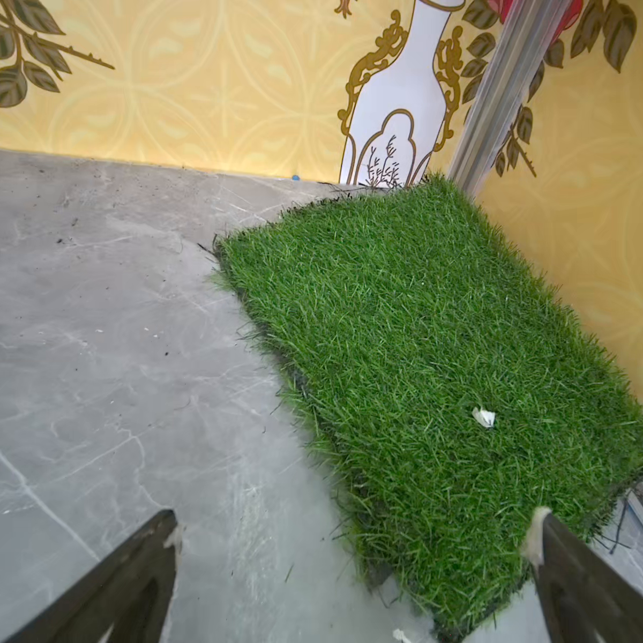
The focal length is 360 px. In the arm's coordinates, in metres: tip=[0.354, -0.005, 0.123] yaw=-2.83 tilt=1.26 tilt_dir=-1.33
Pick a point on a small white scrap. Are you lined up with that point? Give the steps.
Small white scrap: pixel (483, 416)
Spot straight below the gripper: (293, 614)
Offset right in the image ≈ 0.116 m
Offset up in the image ≈ 0.103 m
Image right, in the arm's axes = (cos(yaw), sin(yaw)) = (cos(-2.83), sin(-2.83)) = (-0.952, -0.307)
Image up, in the arm's axes = (-sin(yaw), cos(yaw)) = (0.307, -0.952)
Move = offset right * image right + offset up * image up = 0.116 * (-0.952, -0.307) + 0.103 * (0.307, -0.952) = (-0.079, -0.134) m
New position = tip + move = (0.354, -0.005) + (-0.079, -0.134) = (0.275, -0.139) m
Length of the move = sqrt((-0.079)^2 + (-0.134)^2) = 0.156 m
Lined up (within 0.02 m)? 0.156 >= 0.02, so no
